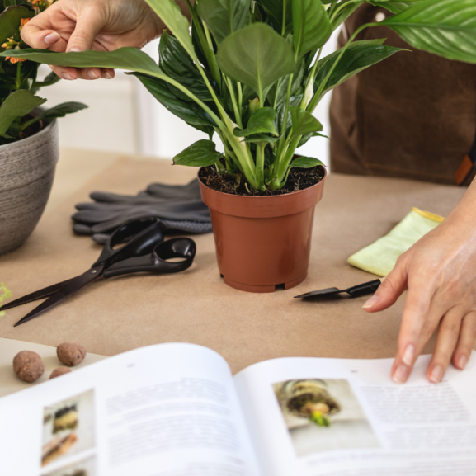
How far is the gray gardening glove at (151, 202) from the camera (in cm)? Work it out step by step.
Endpoints: (73, 221), (206, 205)
Physical size ≈ 23.9 cm
Size in the image = √((206 − 73)² + (221 − 205)²) = 134 px
Focal length ≈ 570 px
Depth = focal length × physical size / size in the image = 570 × 23.9 / 134 = 101.7 cm
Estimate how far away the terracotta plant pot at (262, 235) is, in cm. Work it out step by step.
Endpoints: (199, 187), (324, 187)
Physical size ≈ 16.7 cm
Size in the image = 324 − 199 = 125 px
Depth = focal length × physical size / size in the image = 570 × 16.7 / 125 = 76.2 cm
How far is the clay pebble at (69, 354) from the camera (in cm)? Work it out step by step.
Endpoints: (56, 354), (86, 354)
Physical size ≈ 3.3 cm
Size in the image = 86 − 56 = 30 px
Depth = focal length × physical size / size in the image = 570 × 3.3 / 30 = 62.7 cm
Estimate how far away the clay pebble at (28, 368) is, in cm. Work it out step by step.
Endpoints: (28, 350), (28, 383)
Physical size ≈ 3.6 cm
Size in the image = 383 − 350 = 33 px
Depth = focal length × physical size / size in the image = 570 × 3.6 / 33 = 62.2 cm
